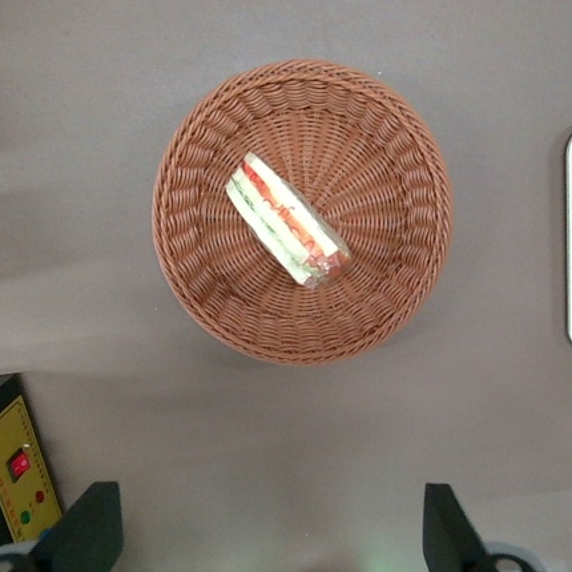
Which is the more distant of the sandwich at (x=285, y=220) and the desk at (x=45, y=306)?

desk

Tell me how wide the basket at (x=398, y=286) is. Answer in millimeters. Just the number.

289

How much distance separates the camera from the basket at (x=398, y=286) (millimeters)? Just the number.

550

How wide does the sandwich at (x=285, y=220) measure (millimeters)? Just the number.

54

